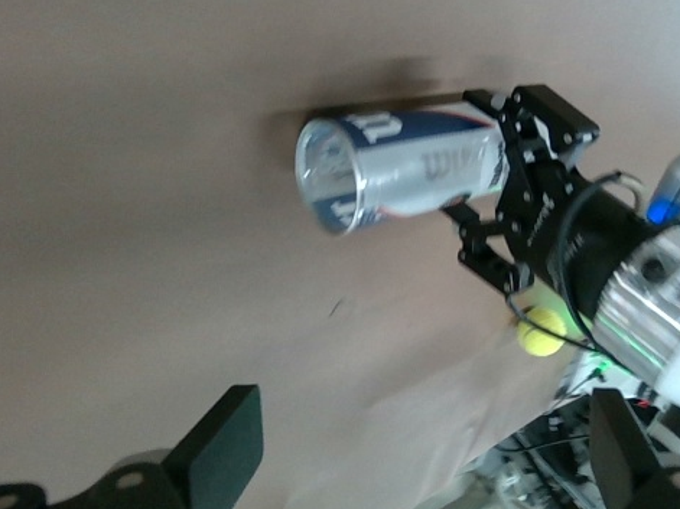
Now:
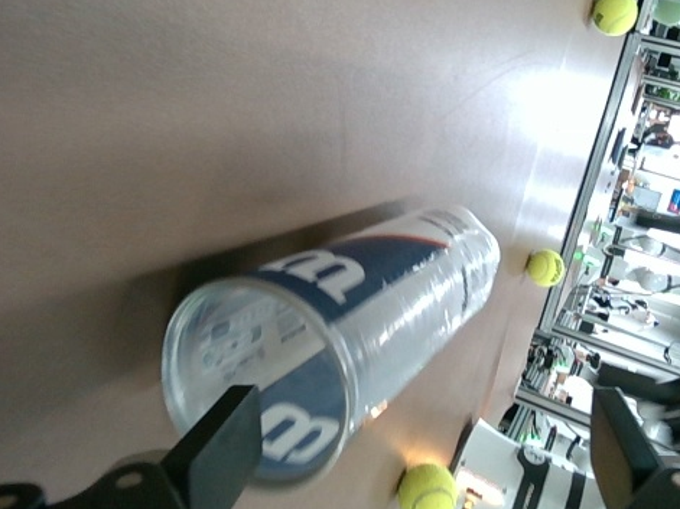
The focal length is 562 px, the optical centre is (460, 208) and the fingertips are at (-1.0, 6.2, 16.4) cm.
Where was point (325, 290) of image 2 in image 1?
[366, 134]
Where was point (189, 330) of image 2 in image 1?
[312, 146]
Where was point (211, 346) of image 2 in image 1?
[327, 159]
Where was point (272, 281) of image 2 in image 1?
[340, 124]
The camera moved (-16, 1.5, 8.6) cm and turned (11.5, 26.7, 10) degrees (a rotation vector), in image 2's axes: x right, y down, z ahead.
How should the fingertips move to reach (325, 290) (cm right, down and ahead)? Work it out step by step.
In image 1: (366, 134)
Lens distortion: small
Without the rotation = (366, 134) rotated by (-11.5, -26.7, -10) degrees = (46, 293)
Disparity in x = 46 - 325 = -279 px
Pixels from centre = 46 - 460 = -414 px
Depth = (focal length × move right - pixels from centre × move ahead) / disparity = (562 × (-16) - (-414) × 8.6) / (-279) = (-8992 - (-3560.4)) / (-279) = -5431.6 / (-279) = 19.5 cm
Right of the camera = (x - centre x) × depth / focal length = (325 - 460) × 19.5 / 562 = -4.7 cm
Down from the camera = (y - centre y) × depth / focal length = (290 - 208) × 19.5 / 562 = 2.8 cm
Offset = (right, down, depth) - fingertips = (-4.7, 2.8, 19.5) - (-1.0, 6.2, 16.4) = (-3.7, -3.4, 3.1) cm
Would the fingertips close on that exact spot? no
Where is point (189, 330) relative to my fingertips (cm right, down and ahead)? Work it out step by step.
In image 1: (312, 146)
Lens distortion: small
Without the rotation = (312, 146) rotated by (-11.5, -26.7, -10) degrees = (-38, 322)
Disparity in x = -38 - 189 = -227 px
Pixels from centre = -38 - 460 = -498 px
Depth = (focal length × move right - pixels from centre × move ahead) / disparity = (562 × (-16) - (-498) × 8.6) / (-227) = (-8992 - (-4282.8)) / (-227) = -4709.2 / (-227) = 20.7 cm
Right of the camera ≈ -10.1 cm
Down from the camera ≈ 4.6 cm
Offset = (right, down, depth) - fingertips = (-10.1, 4.6, 20.7) - (-1.0, 6.2, 16.4) = (-9.1, -1.6, 4.3) cm
Would the fingertips close on that exact spot? no
